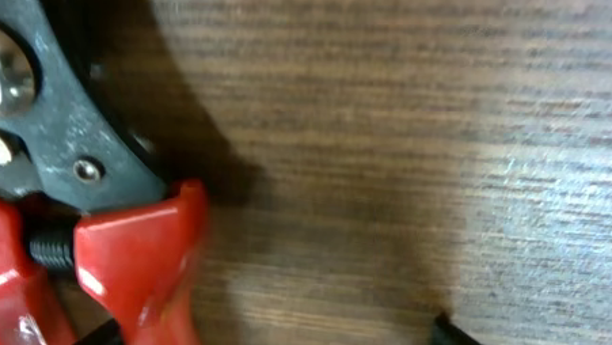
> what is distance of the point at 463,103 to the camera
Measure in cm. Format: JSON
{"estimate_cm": 6.9}
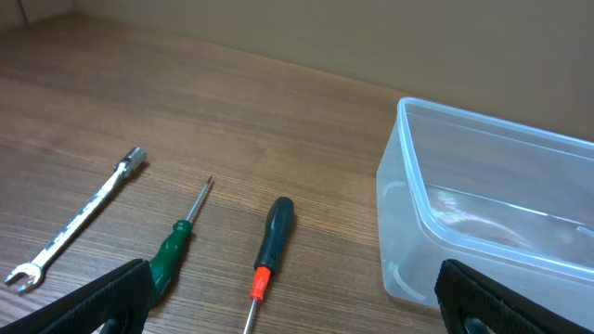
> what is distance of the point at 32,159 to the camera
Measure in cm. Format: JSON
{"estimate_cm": 28.5}
